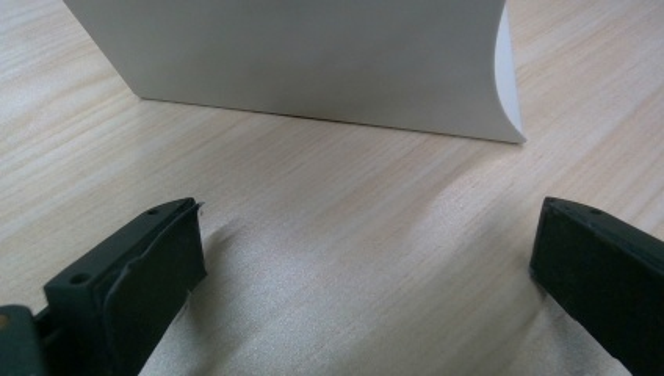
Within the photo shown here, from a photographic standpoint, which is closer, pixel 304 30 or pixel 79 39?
pixel 304 30

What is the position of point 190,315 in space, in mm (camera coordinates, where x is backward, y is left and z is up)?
(-93, 39, -35)

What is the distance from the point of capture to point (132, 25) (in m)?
0.099

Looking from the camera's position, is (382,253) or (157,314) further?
(382,253)

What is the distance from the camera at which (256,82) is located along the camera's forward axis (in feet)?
0.363

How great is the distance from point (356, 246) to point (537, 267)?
0.162 feet

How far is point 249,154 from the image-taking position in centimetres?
11.7

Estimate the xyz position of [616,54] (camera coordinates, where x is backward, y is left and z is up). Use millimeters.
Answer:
(-140, -118, 56)

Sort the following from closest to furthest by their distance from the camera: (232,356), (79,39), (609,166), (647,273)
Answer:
(647,273), (232,356), (609,166), (79,39)

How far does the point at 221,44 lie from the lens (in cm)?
9.9

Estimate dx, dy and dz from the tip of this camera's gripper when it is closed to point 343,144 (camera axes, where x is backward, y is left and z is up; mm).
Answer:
(-6, 6, 23)

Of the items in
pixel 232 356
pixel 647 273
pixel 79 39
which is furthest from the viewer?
pixel 79 39

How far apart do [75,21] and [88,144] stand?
0.231 ft

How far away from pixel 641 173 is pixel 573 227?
67mm

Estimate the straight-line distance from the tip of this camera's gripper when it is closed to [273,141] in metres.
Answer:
0.039

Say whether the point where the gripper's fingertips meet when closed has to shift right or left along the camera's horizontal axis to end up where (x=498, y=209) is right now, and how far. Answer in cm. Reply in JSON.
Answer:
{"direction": "right", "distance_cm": 4.3}

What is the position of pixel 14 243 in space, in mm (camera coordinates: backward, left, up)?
(-102, 96, -17)

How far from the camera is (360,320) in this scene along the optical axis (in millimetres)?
93

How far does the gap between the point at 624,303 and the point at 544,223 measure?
0.023 meters

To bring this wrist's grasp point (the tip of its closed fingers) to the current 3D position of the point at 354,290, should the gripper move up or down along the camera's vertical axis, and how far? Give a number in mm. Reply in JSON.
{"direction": "down", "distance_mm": 22}

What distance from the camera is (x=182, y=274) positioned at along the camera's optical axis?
0.074m

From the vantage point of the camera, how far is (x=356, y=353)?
3.50 inches

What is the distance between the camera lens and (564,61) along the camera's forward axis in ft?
0.453

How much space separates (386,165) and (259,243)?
0.049m

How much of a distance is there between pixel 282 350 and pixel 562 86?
0.139 metres

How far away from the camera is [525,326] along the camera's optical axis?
9.2cm

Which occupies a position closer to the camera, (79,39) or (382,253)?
(382,253)
